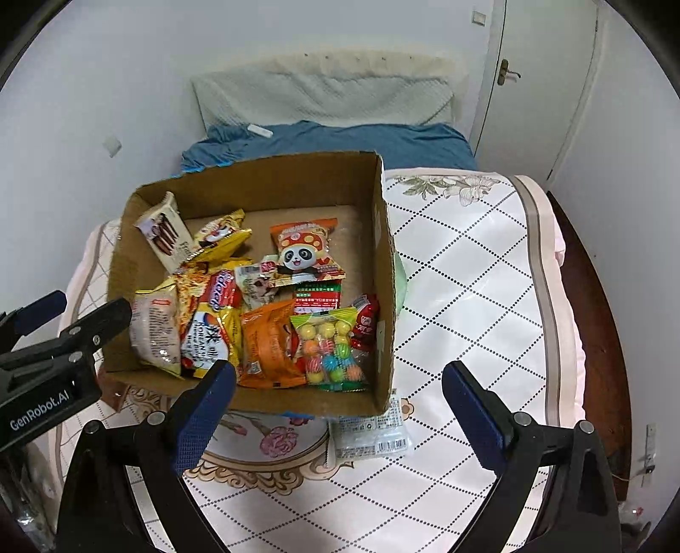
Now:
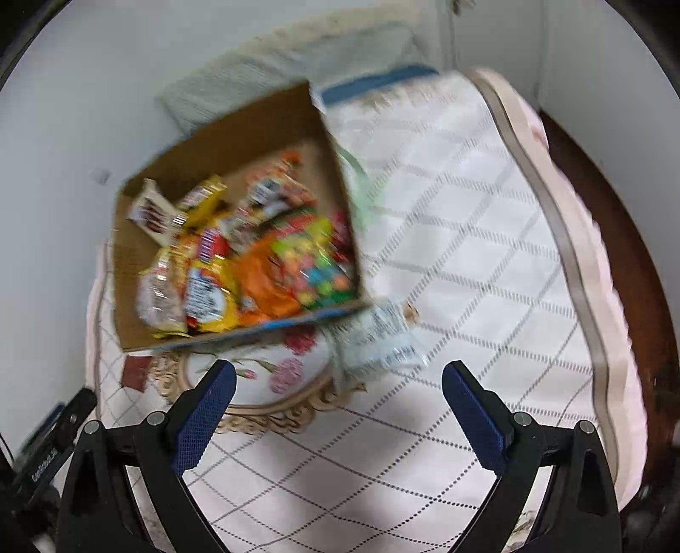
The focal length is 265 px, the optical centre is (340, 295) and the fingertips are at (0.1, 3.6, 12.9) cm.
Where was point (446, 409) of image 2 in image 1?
[422, 493]
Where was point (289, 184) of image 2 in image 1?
[323, 259]
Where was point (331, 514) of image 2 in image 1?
out of view
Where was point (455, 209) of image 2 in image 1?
[470, 320]
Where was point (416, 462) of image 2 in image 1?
[390, 533]
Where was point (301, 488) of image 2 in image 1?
[280, 541]
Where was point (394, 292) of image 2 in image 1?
[399, 388]
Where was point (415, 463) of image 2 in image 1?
[390, 534]
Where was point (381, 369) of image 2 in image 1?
[372, 453]
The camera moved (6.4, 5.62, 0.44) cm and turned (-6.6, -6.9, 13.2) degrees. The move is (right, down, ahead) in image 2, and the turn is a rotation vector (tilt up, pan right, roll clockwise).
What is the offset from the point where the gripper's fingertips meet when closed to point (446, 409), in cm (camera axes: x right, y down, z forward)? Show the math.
Match in image 1: (422, 493)
Lens distortion: too large to triangulate
Estimated depth: about 23.7 cm
Right of the camera: about 10.8 cm
Down from the camera: about 11.7 cm
Offset = (right, down, depth) - fingertips = (10.8, 11.7, 23.7) - (0.1, 3.6, 12.9) = (10.7, 8.1, 10.8) cm
Is that point where the fingertips would close? no
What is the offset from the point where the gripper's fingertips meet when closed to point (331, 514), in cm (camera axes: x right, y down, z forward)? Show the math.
Match in image 1: out of view, so can't triangulate
Estimated depth: about 21.8 cm
Right of the camera: about -1.0 cm
Down from the camera: about 24.1 cm
Offset = (right, down, depth) - fingertips = (-1.0, 24.1, 21.8) - (0.1, 3.6, 12.9) = (-1.1, 20.5, 8.9) cm
Is that point where the fingertips would close? no
